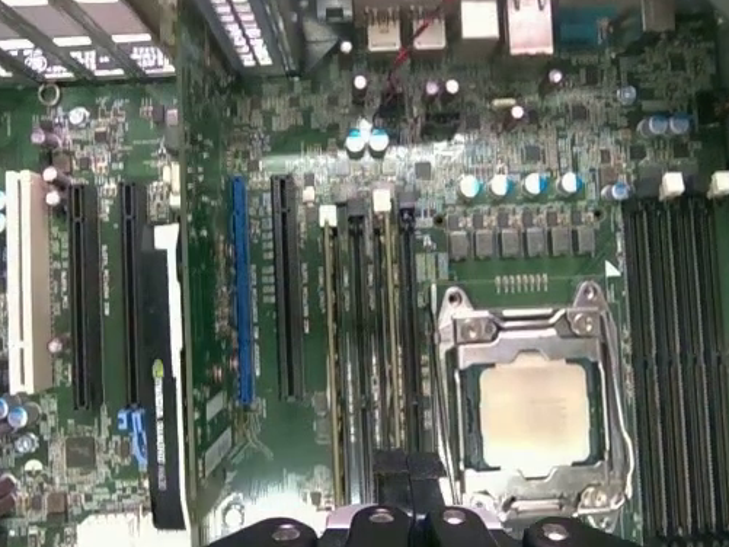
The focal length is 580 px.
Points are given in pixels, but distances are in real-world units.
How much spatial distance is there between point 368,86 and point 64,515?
213 millimetres

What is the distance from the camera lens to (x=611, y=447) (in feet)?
0.764

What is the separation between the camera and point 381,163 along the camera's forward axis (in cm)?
23.8

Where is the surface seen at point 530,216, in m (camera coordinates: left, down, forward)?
(-0.069, -0.024, 0.236)

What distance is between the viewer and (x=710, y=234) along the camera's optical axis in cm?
23.4

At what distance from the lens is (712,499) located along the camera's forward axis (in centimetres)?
23.3

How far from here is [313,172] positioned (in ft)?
0.779

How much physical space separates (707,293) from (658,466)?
7.4 cm

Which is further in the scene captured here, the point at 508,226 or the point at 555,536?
the point at 508,226

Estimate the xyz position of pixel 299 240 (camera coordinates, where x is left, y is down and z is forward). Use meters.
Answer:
(0.027, -0.014, 0.236)

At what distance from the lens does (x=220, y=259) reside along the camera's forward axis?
201mm

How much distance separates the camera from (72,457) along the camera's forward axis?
234 millimetres

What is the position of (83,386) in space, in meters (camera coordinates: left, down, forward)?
(0.111, 0.044, 0.229)

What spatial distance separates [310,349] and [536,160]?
0.399ft

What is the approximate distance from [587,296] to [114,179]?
20.2cm

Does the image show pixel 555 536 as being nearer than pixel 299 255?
Yes

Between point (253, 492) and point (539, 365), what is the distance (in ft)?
0.411

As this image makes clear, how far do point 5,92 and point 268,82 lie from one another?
4.33 inches

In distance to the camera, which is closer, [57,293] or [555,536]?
[555,536]

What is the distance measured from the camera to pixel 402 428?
23.4 centimetres

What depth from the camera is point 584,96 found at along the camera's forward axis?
239mm
